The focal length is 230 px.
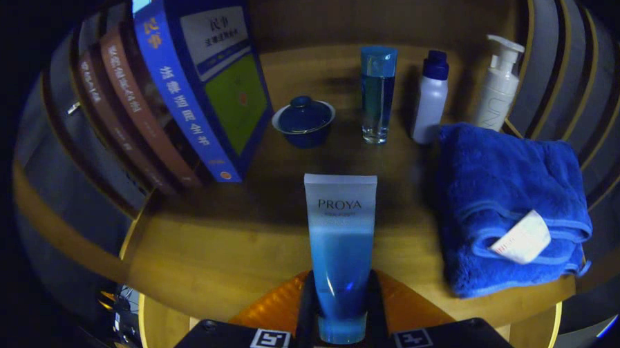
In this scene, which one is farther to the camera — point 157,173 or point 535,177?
point 157,173

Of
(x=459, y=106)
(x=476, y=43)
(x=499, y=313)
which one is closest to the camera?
(x=499, y=313)

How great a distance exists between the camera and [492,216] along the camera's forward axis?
0.107m

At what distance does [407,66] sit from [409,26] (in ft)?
0.229

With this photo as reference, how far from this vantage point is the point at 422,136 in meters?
0.245

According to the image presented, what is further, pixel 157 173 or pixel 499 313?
pixel 157 173

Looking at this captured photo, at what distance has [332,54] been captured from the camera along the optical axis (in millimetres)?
265

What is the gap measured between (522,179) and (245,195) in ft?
0.891

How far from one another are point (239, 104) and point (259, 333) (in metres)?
0.263

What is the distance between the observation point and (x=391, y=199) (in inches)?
8.16

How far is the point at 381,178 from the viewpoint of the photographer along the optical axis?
0.228 m

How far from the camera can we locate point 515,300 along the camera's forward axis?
0.330ft

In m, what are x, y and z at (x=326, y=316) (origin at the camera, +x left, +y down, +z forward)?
(-0.006, 0.096, 0.108)

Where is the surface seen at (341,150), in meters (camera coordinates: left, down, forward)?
(-0.037, -0.033, 0.270)

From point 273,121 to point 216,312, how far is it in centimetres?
24.3

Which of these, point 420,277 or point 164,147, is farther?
point 164,147

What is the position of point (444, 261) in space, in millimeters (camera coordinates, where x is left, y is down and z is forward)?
(-109, 83, 151)

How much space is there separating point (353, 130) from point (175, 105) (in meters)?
0.220

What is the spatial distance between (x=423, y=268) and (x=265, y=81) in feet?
1.112

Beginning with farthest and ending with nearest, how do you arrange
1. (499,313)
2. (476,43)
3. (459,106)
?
1. (459,106)
2. (476,43)
3. (499,313)

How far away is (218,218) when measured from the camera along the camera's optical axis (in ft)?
0.747

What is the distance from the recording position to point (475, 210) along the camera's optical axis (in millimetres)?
117

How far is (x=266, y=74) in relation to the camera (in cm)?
30.5
